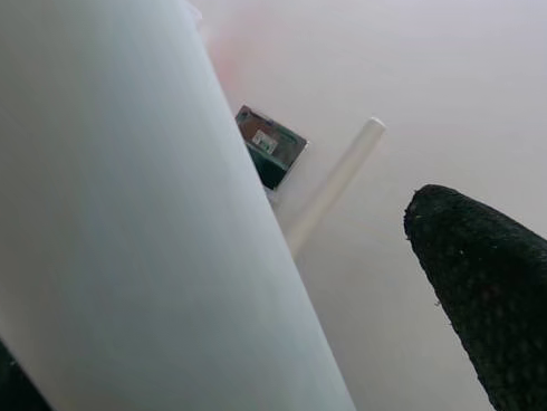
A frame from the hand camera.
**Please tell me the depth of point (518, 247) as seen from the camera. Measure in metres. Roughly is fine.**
0.07 m

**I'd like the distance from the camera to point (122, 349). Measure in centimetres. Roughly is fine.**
6 cm

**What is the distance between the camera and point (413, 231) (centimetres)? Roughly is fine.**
10 cm

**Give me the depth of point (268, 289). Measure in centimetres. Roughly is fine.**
7 cm

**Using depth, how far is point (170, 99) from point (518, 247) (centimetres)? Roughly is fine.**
6 cm

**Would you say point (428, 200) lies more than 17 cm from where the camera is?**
nope

